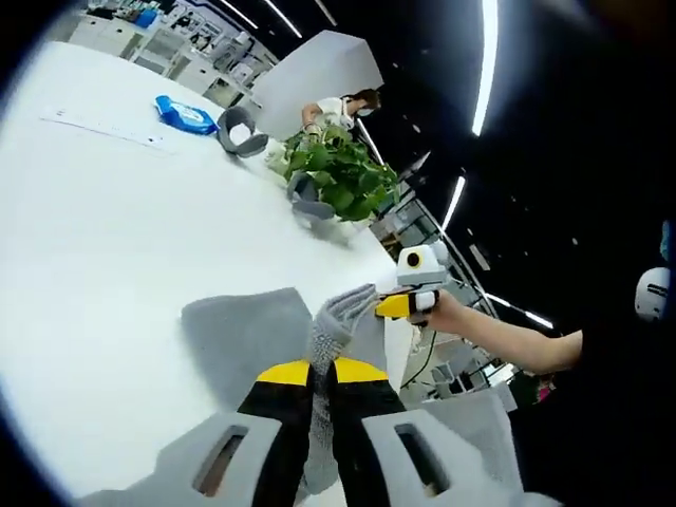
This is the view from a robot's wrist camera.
1. Distance of point <376, 73> from the lens?
Approx. 275.9 cm.
2. Is point <454, 147> less than 500 cm away from where the picture was taken?
Yes.
3. Which is nearer to us in this shot, point <218, 228> or point <359, 164>?
Point <218, 228>.
4. Does point <378, 177> fall at a range of less than 30 cm from the camera?
No.
5. Which has more distance from the camera: point <188, 312> or point <150, 164>?
Point <150, 164>.
